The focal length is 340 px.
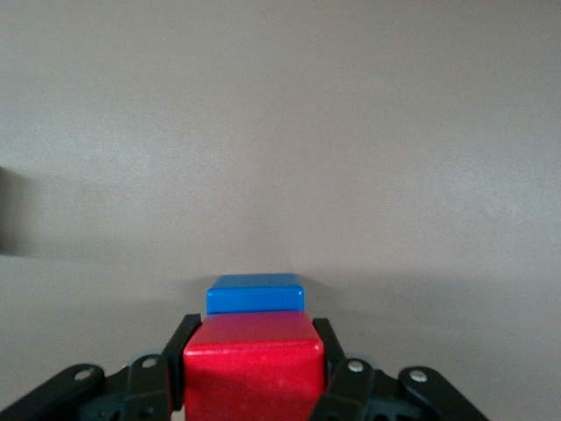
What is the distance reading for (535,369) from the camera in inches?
8.86

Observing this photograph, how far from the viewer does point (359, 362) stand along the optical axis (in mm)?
115

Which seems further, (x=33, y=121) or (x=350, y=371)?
(x=33, y=121)

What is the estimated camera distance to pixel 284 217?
8.77 inches

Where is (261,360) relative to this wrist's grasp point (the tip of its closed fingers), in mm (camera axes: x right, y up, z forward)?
(3, 5, -40)

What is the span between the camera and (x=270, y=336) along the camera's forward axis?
0.13 metres

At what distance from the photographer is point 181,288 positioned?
0.22 metres

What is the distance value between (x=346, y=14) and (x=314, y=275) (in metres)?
0.18

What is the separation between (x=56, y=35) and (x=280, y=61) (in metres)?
0.15

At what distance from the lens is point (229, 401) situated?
0.12 meters

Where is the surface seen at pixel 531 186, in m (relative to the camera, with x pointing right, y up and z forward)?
(0.169, 0.017, 0.228)

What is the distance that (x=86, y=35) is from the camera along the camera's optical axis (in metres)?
0.22

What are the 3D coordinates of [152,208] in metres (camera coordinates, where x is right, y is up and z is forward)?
(-0.085, 0.002, 0.221)

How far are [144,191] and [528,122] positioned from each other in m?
0.26

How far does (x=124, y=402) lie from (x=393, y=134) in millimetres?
206

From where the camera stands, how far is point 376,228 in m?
0.23

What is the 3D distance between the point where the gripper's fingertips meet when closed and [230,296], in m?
0.03

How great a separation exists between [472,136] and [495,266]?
3.50 inches

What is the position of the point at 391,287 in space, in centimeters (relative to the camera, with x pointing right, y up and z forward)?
(7.2, -5.0, 22.4)

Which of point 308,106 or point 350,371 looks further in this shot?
point 308,106

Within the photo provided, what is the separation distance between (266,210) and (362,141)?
7.9cm

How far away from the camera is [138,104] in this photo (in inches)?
8.73

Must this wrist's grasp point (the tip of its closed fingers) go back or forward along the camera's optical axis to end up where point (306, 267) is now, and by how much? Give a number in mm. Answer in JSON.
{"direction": "forward", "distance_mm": 59}

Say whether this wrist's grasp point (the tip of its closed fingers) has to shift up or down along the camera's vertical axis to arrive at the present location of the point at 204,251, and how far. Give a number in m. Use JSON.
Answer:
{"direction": "up", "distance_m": 0.034}

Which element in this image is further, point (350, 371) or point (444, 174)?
point (444, 174)
